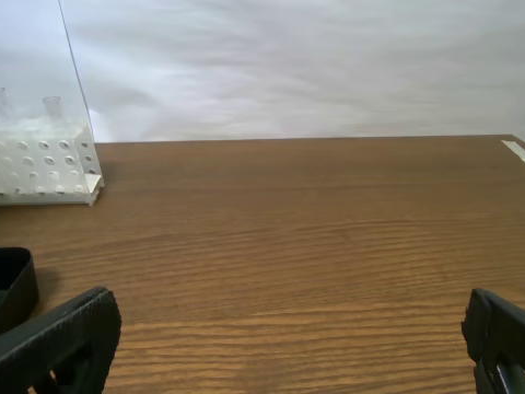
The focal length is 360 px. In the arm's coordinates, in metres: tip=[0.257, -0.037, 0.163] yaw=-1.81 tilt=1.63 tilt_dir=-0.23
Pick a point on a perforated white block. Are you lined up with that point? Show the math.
Perforated white block: at (31, 165)
Going straight down, the gripper lands: below the picture
Offset right in the picture ≈ -0.313 m
Offset up in the picture ≈ 0.276 m
Picture right, in the arm's axes = (cos(yaw), sin(yaw)) = (cos(-1.81), sin(-1.81)) = (-0.237, -0.972)
Picture up, in the arm's axes = (-sin(yaw), cos(yaw)) = (0.972, -0.237)
Move = offset right * picture right + offset up * picture up = -0.313 * (-0.237, -0.972) + 0.276 * (0.972, -0.237) = (0.342, 0.239) m
Goal = tip + move = (0.257, -0.037) + (0.342, 0.239) = (0.599, 0.202) m
Distance to move = sqrt(0.342^2 + 0.239^2) = 0.417 m
Lined up (within 0.02 m)? 0.417 >= 0.02, so no
